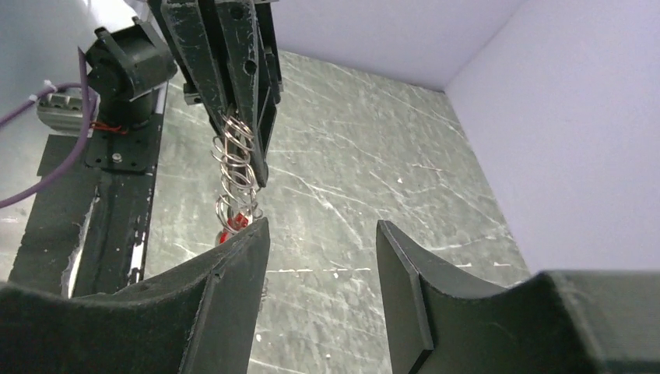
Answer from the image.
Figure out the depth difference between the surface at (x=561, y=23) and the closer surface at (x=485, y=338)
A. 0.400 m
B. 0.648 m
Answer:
B.
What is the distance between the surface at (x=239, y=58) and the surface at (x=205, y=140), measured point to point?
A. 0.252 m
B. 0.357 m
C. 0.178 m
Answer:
B.
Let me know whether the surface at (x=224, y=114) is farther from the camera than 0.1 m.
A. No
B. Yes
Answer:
B.
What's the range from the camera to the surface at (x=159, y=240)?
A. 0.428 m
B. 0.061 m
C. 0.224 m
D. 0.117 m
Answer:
A.
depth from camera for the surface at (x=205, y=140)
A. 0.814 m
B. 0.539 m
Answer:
B.
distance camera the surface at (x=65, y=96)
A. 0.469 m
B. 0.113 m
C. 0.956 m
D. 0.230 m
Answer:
A.
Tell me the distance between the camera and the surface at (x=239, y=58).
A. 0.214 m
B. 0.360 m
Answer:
A.
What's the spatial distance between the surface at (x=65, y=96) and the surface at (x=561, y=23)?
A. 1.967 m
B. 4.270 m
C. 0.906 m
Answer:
C.
